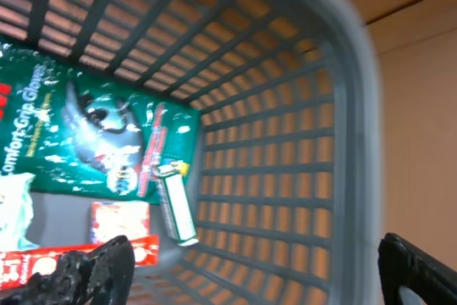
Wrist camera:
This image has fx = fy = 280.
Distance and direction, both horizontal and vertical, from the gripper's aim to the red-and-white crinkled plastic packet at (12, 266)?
Move 8.3 inches to the left and 4.6 inches down to align with the red-and-white crinkled plastic packet at (12, 266).

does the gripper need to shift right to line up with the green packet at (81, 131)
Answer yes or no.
No.

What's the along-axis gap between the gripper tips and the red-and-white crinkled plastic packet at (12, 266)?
Close to 3.7 inches.

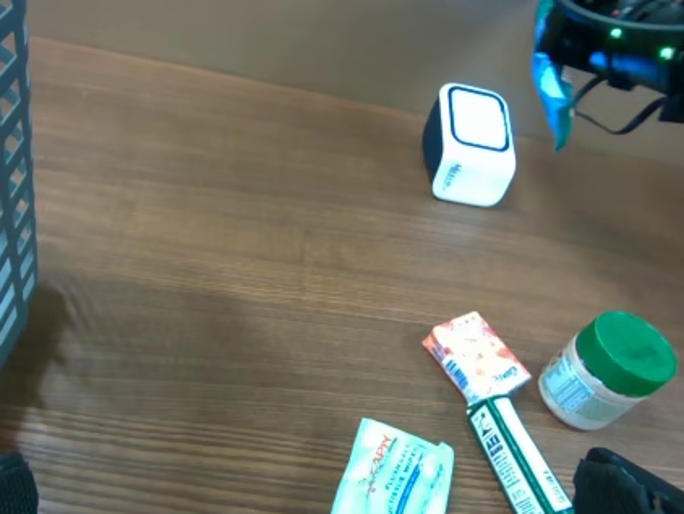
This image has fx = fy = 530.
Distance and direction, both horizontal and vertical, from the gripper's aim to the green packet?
Move 6.2 inches to the right and 8.3 inches down to align with the green packet.

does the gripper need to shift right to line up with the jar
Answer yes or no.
Yes.

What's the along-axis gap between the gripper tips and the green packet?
Close to 7.4 inches.

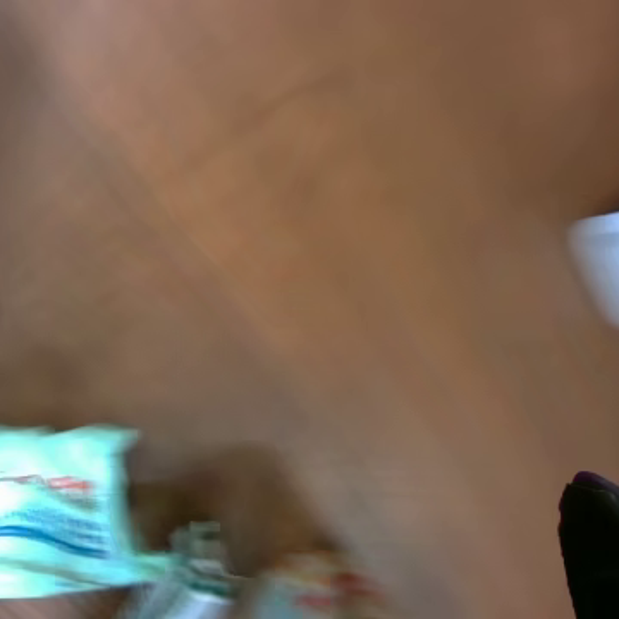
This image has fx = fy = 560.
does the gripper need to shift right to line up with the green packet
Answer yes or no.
No.

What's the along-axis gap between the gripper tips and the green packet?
Close to 3.2 inches.

